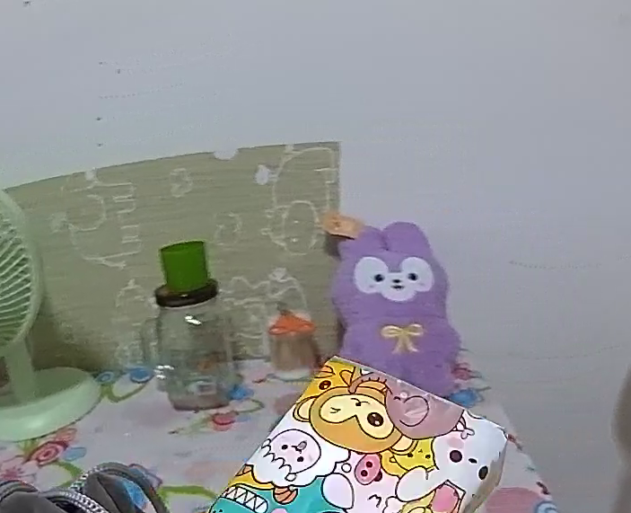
So how far away from us is the surface at x=280, y=96 in this picture?
a. 1.21 meters
b. 0.37 meters
c. 0.67 meters
d. 0.21 meters
Answer:
c
How far is the surface at x=223, y=376 from me, looking through this camera?
a. 2.26 meters
b. 0.61 meters
c. 1.18 meters
d. 0.32 meters
Answer:
b
Quick one: depth of the surface at x=241, y=204?
a. 0.70 meters
b. 0.42 meters
Answer:
a
